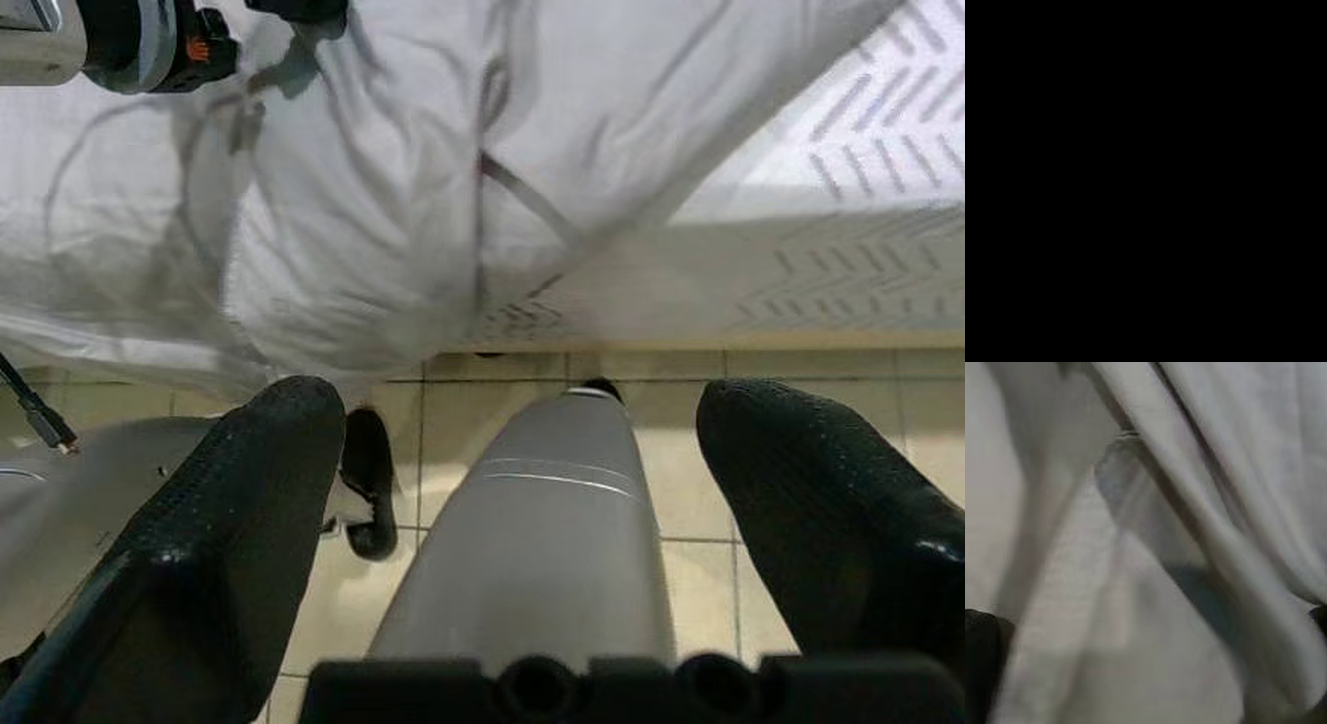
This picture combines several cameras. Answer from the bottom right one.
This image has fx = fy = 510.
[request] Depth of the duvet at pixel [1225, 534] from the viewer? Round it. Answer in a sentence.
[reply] From the viewpoint of this photo, the duvet at pixel [1225, 534] is 3 inches away.
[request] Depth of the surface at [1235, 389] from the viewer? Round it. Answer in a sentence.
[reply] From the viewpoint of this photo, the surface at [1235, 389] is 3 inches away.
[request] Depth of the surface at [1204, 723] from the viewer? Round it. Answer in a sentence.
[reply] From the viewpoint of this photo, the surface at [1204, 723] is 4 inches away.
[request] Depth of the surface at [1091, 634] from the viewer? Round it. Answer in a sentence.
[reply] From the viewpoint of this photo, the surface at [1091, 634] is 4 inches away.
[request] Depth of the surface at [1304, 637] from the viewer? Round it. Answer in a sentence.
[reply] From the viewpoint of this photo, the surface at [1304, 637] is 3 inches away.
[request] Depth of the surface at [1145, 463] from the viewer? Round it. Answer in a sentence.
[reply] From the viewpoint of this photo, the surface at [1145, 463] is 3 inches away.
